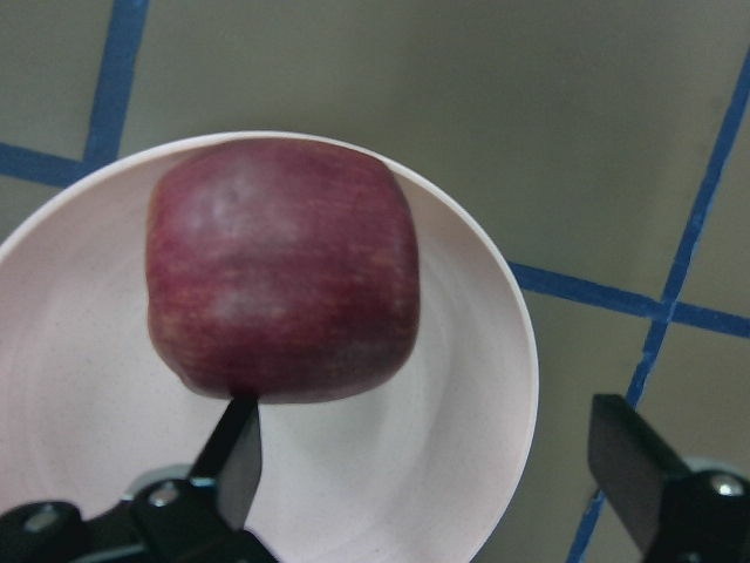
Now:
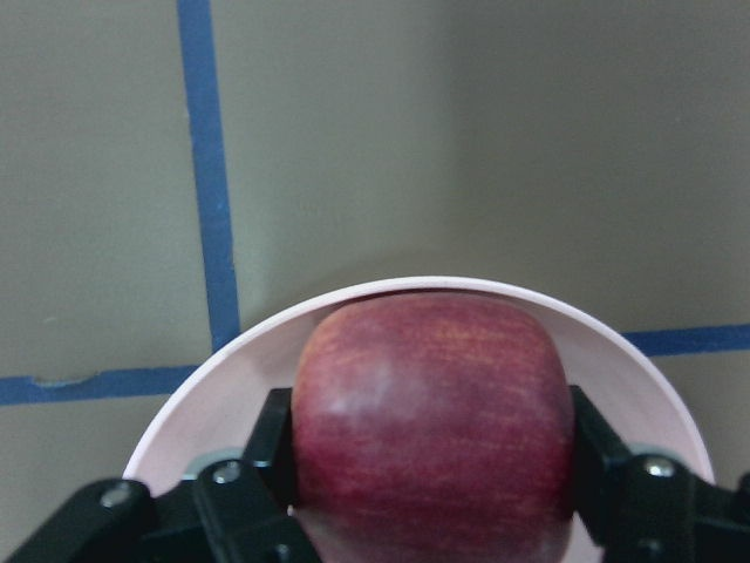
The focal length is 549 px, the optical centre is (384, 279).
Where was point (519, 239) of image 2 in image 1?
[412, 141]
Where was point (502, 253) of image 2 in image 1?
[394, 149]
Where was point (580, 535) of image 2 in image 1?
[393, 420]
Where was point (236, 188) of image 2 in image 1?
out of view
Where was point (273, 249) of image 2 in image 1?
[184, 68]
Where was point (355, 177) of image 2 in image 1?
[283, 29]
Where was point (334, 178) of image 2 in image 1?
[263, 22]
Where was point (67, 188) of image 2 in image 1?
out of view
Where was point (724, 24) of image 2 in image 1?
[618, 21]
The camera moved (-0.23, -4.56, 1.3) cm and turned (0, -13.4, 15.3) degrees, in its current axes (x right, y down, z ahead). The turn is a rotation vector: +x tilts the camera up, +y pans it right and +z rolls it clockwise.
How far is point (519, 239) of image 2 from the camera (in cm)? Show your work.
In image 1: (412, 141)
Lens distortion: small
Without the rotation = (412, 141) rotated by (0, 13.4, -15.3) degrees = (504, 117)
Disparity in y = 117 − 239 = -122 px
Pixels from centre = 117 − 279 = -162 px
Depth = (focal length × move down − pixels from centre × move ahead) / disparity = (549 × (-4.56) − (-162) × 1.3) / (-122) = (-2503.44 − (-210.6)) / (-122) = -2292.84 / (-122) = 18.8 cm
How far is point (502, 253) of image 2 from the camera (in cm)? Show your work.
In image 1: (394, 149)
Lens distortion: small
Without the rotation = (394, 149) rotated by (0, 13.4, -15.3) degrees = (488, 130)
Disparity in y = 130 − 253 = -123 px
Pixels from centre = 130 − 279 = -149 px
Depth = (focal length × move down − pixels from centre × move ahead) / disparity = (549 × (-4.56) − (-149) × 1.3) / (-123) = (-2503.44 − (-193.7)) / (-123) = -2309.74 / (-123) = 18.8 cm
